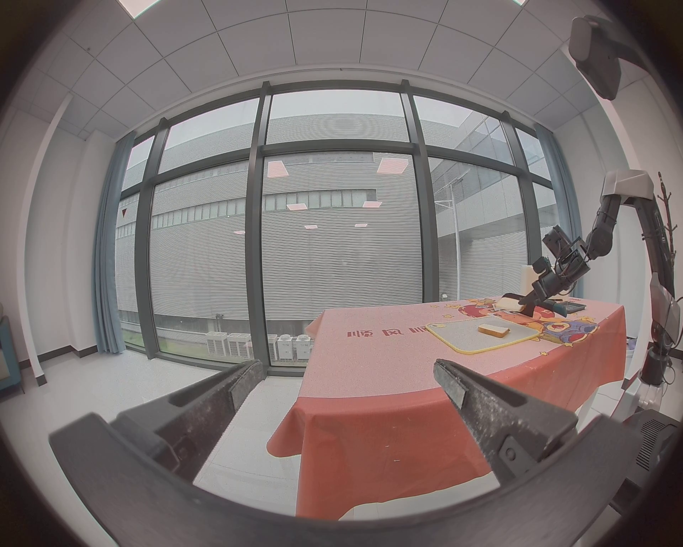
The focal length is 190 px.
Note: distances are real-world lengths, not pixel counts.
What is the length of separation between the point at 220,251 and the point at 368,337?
5.233 feet

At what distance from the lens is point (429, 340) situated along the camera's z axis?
0.386 m

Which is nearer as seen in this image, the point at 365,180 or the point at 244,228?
the point at 244,228

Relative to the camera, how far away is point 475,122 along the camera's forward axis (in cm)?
149.4

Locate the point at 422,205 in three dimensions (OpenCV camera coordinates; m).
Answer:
(0.705, -0.565, 1.453)

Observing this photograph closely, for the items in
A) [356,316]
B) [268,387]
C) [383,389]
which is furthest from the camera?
[268,387]

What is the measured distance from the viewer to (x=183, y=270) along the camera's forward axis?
4.912 feet

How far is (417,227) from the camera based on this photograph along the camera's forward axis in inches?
60.03

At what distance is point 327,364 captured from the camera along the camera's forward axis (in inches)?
12.26

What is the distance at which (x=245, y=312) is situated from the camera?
1514 millimetres

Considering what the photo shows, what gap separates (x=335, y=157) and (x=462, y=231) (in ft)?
4.375

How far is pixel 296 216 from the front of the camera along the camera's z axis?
59.57 inches

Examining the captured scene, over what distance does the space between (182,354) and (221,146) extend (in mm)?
2203

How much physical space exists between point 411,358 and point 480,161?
2189mm

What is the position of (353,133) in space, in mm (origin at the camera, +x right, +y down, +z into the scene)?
(128, -1284, 1485)

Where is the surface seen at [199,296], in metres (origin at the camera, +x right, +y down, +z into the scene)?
(-1.339, 0.235, 1.508)

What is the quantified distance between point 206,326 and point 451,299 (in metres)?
2.305

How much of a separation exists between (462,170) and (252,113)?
86.18 inches

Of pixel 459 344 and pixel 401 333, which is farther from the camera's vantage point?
pixel 401 333

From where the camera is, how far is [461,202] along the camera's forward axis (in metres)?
1.489

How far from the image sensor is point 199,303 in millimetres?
1510

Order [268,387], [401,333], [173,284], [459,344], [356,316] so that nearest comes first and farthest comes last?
1. [459,344]
2. [401,333]
3. [356,316]
4. [268,387]
5. [173,284]
